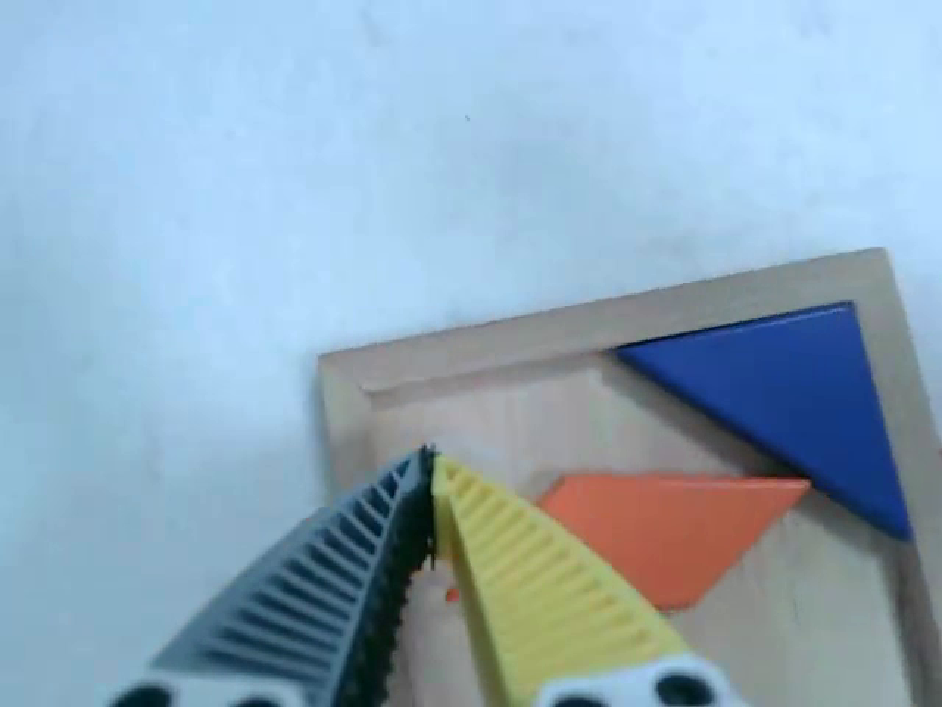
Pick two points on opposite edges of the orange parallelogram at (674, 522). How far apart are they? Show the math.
Real size ≈ 2.6 cm
Edge pixels: (674, 475), (674, 609)
Size in pixels = 609 - 475 = 134 px
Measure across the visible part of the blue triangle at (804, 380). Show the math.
Real size ≈ 3.4 cm
Edge pixels: (760, 449), (853, 306)
Size in pixels = √((853 - 760)² + (449 - 306)²) = 171 px
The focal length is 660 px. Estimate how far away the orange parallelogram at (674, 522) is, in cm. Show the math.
Distance = focal length · real size / size in pixels = 660 · 2.6 / 134 = 12.8 cm
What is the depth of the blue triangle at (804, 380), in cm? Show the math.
Distance = focal length · real size / size in pixels = 660 · 3.4 / 171 = 13.1 cm
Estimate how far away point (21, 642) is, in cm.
14.6
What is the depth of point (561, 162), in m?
0.15
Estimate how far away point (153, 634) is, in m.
0.14
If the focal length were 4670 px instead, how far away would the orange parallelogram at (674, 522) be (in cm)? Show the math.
Distance = focal length · real size / size in pixels = 4670 · 2.6 / 134 = 90.6 cm
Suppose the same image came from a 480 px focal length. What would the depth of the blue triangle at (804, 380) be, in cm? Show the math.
Distance = focal length · real size / size in pixels = 480 · 3.4 / 171 = 9.5 cm
